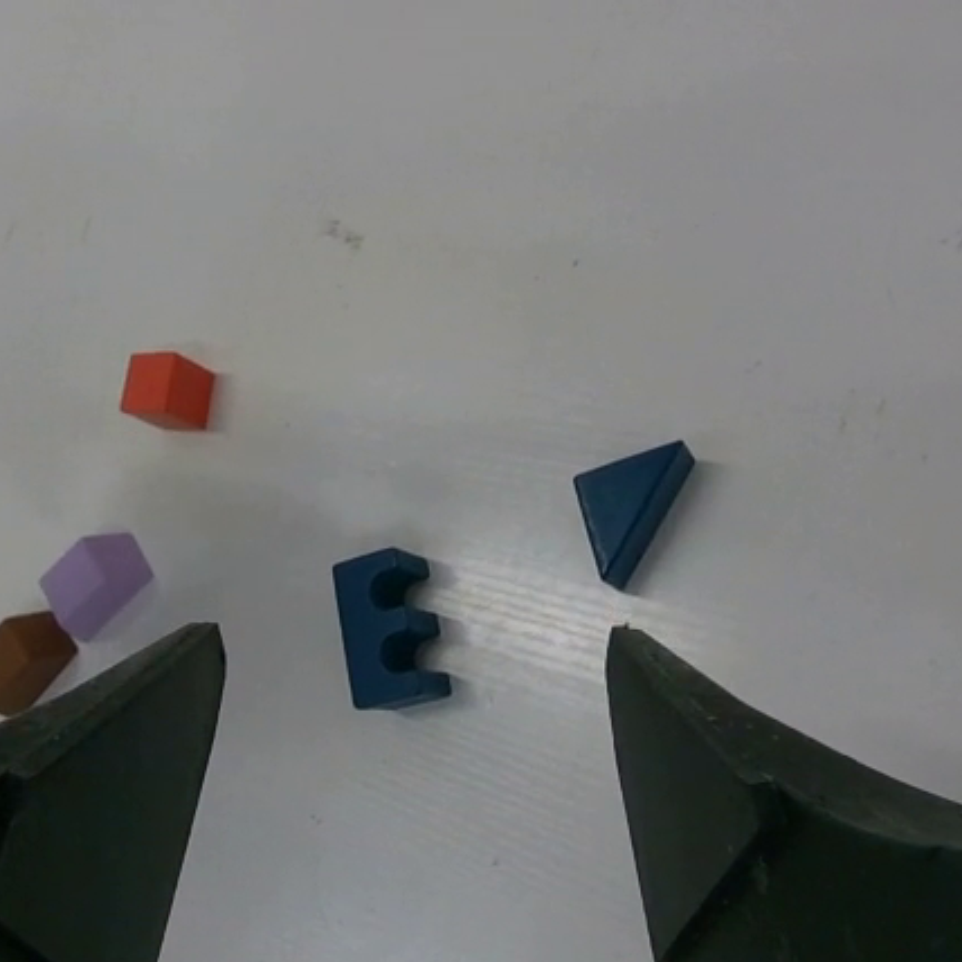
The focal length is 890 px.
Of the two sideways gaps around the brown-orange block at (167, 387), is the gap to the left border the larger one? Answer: No.
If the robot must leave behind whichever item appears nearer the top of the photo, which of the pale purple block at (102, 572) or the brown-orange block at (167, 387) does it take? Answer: The pale purple block.
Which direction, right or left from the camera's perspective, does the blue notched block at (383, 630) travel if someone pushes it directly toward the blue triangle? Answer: Right.
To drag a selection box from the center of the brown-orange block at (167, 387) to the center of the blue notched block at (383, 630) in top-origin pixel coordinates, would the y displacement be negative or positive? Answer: Positive.
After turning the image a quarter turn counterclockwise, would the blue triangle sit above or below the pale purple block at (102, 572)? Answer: Above.
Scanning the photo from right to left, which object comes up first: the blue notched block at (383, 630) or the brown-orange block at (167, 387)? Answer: The blue notched block.
